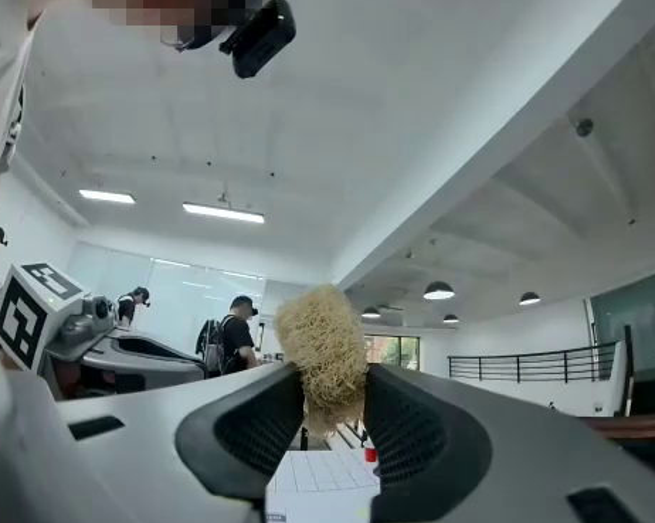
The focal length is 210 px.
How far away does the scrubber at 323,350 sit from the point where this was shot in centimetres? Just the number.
10
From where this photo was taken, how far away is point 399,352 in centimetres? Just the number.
643
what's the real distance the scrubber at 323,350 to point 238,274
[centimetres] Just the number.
422
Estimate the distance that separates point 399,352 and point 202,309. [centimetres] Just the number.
581
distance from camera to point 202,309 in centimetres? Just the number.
362
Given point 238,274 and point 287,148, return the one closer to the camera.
point 287,148
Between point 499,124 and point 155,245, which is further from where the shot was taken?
point 155,245
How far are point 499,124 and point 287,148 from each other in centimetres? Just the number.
263
